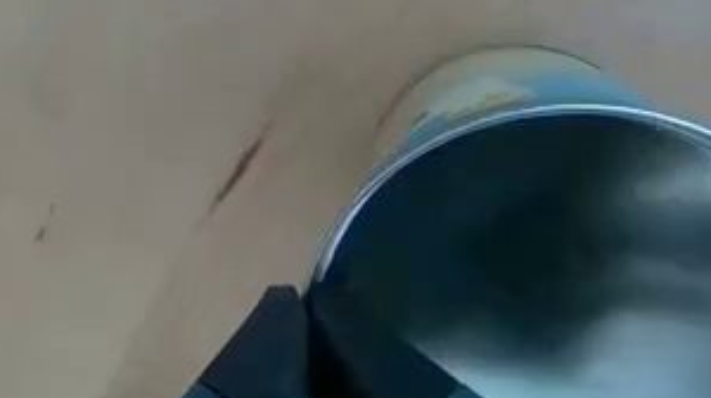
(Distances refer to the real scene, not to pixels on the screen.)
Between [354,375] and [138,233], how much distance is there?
0.12 meters

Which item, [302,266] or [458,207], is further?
[302,266]

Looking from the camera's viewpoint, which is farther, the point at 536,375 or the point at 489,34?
the point at 489,34

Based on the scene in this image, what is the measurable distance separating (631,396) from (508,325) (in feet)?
0.08

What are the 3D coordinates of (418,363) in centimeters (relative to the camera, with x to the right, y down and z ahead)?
(0.6, 1.7, 8.2)

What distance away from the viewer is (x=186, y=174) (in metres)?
0.19

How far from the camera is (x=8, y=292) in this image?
0.616ft

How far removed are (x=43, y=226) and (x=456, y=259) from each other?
110 mm

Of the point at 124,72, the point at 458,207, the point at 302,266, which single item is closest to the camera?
the point at 458,207

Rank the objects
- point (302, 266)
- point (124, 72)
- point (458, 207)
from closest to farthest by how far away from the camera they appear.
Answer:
1. point (458, 207)
2. point (124, 72)
3. point (302, 266)

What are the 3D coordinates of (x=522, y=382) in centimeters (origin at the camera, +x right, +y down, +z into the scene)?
(2.7, 3.0, 13.4)

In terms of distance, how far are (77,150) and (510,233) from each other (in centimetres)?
10.8

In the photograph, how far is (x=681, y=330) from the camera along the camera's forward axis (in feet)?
0.44

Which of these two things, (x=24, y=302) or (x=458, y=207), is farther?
(x=24, y=302)

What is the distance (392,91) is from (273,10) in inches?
1.39

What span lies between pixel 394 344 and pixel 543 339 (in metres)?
0.05

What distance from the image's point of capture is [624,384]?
0.14 metres

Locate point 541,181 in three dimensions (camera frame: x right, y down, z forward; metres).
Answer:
(0.028, -0.003, 0.127)

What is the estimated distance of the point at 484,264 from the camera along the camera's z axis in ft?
0.43

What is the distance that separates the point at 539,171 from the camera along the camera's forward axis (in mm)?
127

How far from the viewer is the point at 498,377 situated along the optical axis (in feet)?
0.44

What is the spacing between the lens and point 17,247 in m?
0.18

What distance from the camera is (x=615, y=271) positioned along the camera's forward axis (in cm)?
13.2
